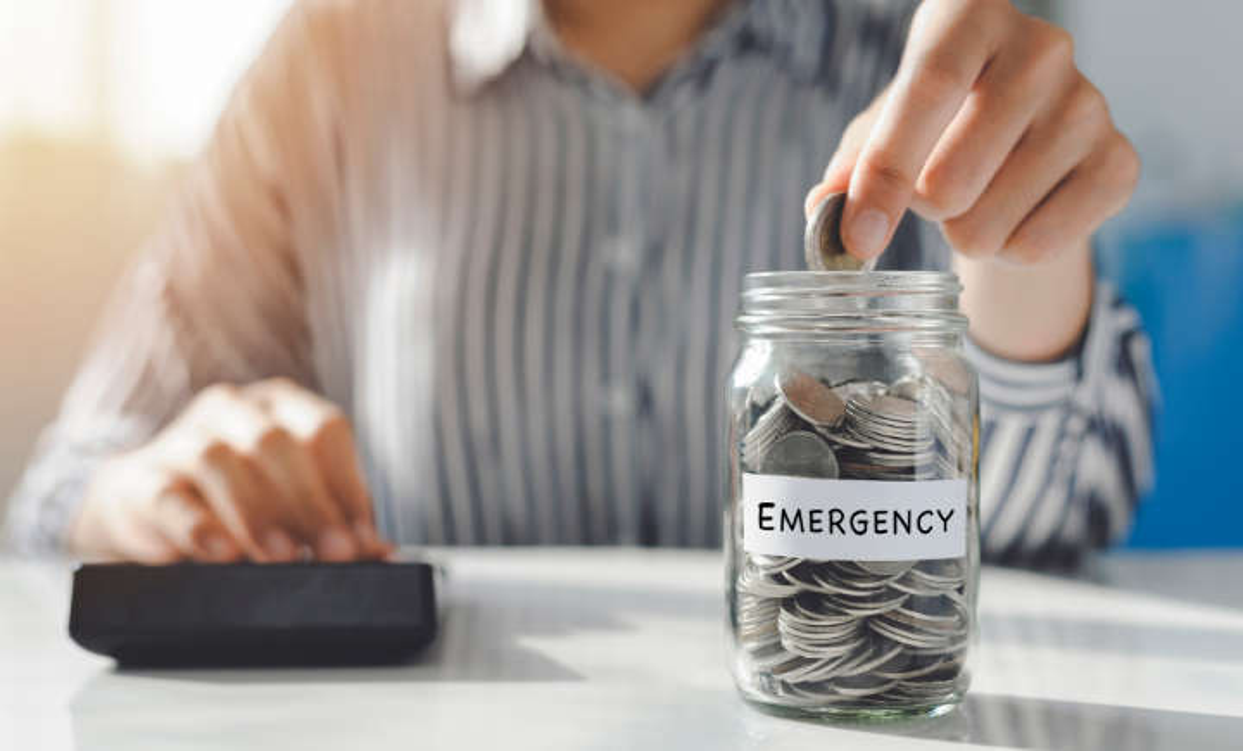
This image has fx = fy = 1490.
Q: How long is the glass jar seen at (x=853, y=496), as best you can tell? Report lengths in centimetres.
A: 13.2 cm.
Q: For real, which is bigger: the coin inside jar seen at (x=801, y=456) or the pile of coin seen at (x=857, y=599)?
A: The pile of coin.
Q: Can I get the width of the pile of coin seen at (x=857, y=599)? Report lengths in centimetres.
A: 6.5 cm.
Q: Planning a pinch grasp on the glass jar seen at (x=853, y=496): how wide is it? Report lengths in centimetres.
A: 7.5 cm.
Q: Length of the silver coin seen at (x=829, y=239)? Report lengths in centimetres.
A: 2.3 cm.
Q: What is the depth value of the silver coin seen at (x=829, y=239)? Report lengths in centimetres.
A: 47.7 cm.
